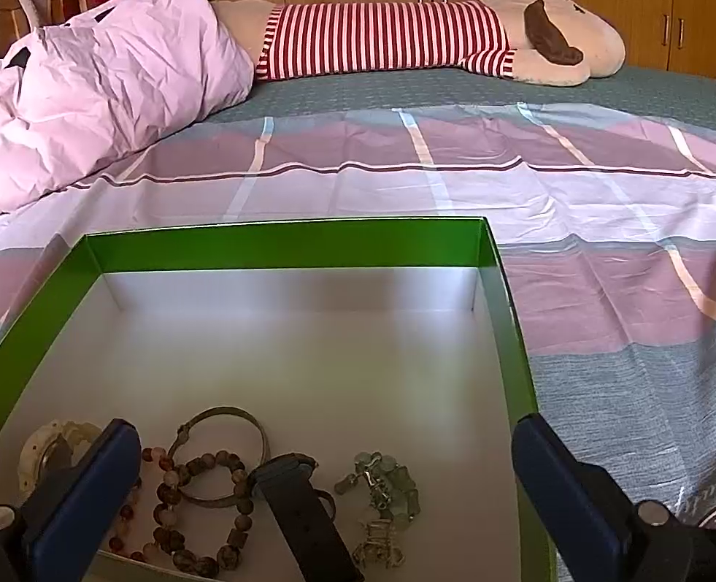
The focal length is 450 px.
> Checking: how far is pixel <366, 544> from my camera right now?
7.1 in.
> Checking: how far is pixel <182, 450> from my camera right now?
8.8 in.
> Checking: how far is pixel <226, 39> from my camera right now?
26.8 in.
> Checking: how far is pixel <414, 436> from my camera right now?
8.9 in.
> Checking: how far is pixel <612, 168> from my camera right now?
18.2 in.
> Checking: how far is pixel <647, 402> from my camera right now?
8.8 in.
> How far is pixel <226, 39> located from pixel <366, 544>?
30.9 in.
